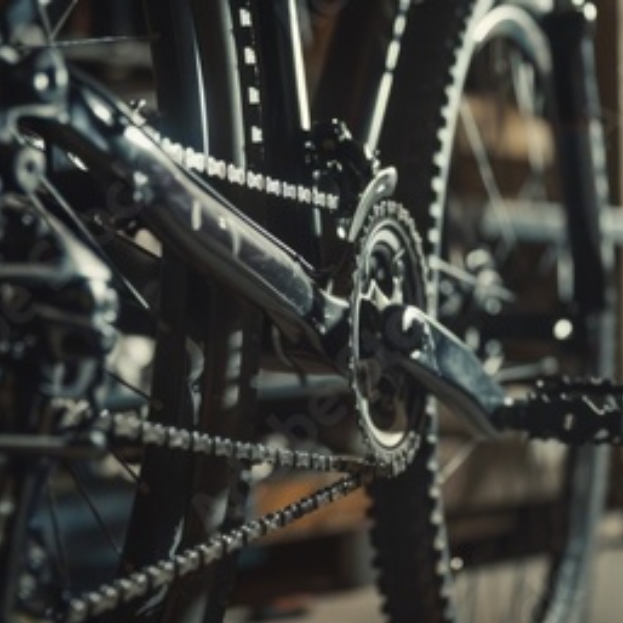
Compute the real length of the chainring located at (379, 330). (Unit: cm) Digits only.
16.0
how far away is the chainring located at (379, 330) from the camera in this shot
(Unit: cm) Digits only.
105.2
